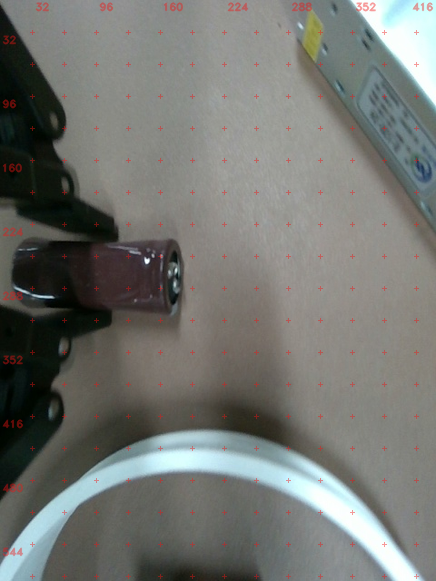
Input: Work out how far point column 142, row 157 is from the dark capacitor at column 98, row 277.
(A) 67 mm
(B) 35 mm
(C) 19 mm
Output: A
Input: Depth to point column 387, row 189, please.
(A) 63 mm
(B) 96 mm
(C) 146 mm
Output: C
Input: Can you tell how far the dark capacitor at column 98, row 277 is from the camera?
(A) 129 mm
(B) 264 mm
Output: A
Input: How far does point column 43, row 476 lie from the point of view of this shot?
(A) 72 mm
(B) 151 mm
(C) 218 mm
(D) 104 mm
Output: B
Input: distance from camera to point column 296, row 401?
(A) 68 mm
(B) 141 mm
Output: B
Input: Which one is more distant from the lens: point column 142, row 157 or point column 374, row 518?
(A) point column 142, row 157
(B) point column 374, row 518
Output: A
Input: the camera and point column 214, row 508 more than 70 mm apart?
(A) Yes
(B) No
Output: A
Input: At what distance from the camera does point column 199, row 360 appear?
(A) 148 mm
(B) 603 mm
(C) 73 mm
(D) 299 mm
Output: A
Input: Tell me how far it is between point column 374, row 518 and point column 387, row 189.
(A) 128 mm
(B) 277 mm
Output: A
